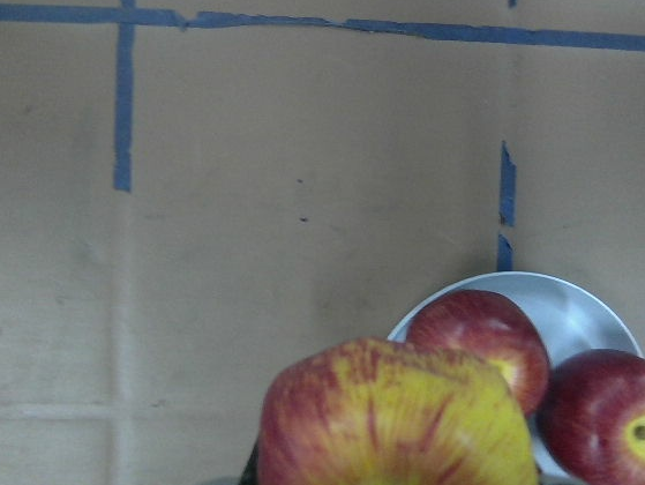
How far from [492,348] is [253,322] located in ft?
0.462

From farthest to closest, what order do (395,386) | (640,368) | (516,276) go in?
1. (516,276)
2. (640,368)
3. (395,386)

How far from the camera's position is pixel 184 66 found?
317mm

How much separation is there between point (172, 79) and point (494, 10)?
19.8 centimetres

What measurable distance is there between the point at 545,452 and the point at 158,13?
13.42 inches

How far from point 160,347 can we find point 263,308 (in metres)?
0.065

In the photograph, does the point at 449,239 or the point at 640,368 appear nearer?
the point at 640,368

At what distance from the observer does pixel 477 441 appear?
0.106 m

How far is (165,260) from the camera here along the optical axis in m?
0.320

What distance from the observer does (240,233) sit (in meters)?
0.321

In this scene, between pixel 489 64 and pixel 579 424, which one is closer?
pixel 579 424

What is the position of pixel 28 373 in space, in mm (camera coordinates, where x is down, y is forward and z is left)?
(78, 319, 174)

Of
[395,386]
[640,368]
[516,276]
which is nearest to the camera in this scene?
[395,386]

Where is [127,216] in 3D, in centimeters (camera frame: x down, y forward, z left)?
(-1.5, 31.9, 11.5)

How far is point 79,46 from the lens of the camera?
1.034 feet

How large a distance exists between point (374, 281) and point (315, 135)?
0.311 ft

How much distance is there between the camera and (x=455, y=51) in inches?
12.73

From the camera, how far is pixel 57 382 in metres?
0.320

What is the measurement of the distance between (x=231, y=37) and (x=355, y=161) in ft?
0.338

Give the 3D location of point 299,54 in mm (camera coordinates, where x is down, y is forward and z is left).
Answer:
(-112, 320, 14)

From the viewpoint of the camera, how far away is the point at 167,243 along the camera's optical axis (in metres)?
0.320

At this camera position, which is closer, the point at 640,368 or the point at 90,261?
the point at 640,368

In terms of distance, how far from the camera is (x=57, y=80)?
315 mm
